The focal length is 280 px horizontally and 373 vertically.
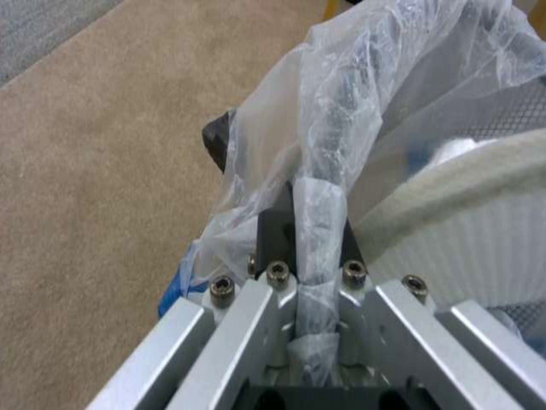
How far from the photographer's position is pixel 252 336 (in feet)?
0.25

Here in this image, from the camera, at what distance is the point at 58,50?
0.58 m

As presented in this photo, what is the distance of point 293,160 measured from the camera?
0.13m

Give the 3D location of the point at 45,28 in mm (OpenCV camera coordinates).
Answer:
(-502, -297, 607)

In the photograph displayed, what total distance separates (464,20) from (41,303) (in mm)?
474

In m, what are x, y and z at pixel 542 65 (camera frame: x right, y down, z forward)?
(0.140, -0.055, 0.142)

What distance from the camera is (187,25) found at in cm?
75.5

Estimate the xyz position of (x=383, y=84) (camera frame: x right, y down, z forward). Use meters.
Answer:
(0.046, -0.038, 0.115)

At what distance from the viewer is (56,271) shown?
1.216 ft

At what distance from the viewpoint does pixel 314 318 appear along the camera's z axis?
9.8 centimetres

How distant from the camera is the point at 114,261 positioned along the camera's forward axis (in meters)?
0.40

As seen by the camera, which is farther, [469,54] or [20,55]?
[20,55]

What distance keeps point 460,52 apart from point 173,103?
54.7 cm

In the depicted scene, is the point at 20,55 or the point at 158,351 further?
the point at 20,55

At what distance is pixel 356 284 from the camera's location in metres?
0.10

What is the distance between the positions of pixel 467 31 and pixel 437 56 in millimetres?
16

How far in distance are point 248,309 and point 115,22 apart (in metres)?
0.80

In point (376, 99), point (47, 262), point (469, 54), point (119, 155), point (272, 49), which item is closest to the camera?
point (376, 99)

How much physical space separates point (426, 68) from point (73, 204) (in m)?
0.48

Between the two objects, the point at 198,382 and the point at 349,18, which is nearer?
the point at 198,382

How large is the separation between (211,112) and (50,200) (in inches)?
12.28

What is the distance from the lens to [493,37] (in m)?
0.14

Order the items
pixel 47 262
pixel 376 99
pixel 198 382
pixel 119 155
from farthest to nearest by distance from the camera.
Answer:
pixel 119 155 → pixel 47 262 → pixel 376 99 → pixel 198 382
